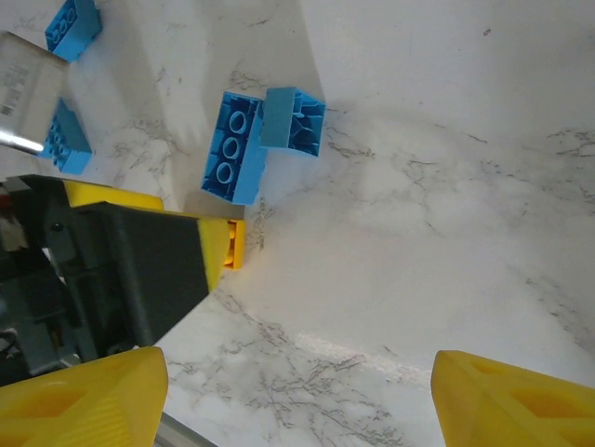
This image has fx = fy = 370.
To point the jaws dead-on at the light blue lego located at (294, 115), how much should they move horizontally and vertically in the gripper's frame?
Move 0.4 centimetres to the left and 4.3 centimetres up.

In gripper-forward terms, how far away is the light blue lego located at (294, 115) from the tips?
Something like 13.9 centimetres.

